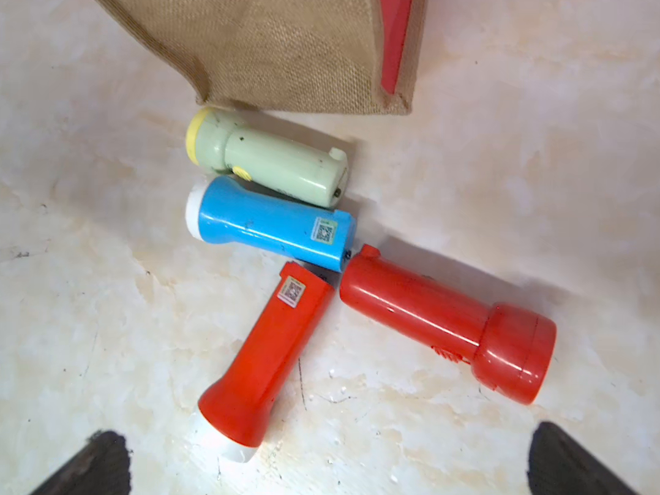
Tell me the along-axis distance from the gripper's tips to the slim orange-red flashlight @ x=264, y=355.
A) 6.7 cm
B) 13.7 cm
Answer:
B
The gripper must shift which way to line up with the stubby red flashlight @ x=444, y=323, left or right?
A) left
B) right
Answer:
B
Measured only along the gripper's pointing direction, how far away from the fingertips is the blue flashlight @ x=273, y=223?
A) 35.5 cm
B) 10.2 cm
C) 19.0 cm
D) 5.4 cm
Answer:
C
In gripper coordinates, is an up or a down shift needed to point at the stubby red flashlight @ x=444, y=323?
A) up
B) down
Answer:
B
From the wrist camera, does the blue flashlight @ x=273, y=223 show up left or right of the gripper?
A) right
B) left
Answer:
B
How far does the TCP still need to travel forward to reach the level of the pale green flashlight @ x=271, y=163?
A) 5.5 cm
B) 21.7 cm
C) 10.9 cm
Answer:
B
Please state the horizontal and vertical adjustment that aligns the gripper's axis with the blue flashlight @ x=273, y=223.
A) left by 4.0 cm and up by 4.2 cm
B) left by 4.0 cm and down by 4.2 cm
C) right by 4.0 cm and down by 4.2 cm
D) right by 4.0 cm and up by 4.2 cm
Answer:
B
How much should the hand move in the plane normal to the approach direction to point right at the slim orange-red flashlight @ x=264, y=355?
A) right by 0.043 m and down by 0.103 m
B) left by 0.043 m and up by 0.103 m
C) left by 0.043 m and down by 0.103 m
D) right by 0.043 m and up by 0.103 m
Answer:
C
